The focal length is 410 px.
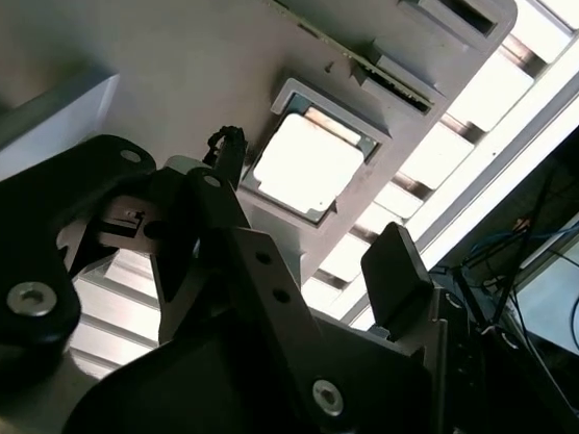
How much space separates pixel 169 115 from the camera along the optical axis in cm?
20.1

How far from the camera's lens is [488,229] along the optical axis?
1259 mm

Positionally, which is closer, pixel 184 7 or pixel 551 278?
pixel 184 7

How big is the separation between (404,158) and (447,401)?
0.153 meters

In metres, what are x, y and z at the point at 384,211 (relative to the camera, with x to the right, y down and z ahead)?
(0.055, -0.003, 0.238)

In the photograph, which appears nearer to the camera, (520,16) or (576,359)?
(520,16)

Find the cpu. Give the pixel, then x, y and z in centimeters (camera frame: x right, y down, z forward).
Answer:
(307,166), at (0.9, -2.4, 19.8)

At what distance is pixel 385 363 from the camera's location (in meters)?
0.087

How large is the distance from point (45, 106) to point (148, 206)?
7.6 cm

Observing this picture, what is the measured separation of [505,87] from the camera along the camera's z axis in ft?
0.655

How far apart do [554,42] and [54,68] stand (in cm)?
23.0

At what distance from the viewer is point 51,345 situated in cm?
6.0

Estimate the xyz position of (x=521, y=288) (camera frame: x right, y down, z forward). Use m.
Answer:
(0.680, 0.211, 1.206)

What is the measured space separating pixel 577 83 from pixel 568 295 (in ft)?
4.172

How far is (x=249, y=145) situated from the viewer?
0.209 metres

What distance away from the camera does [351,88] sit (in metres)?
0.193

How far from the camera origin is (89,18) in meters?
0.178
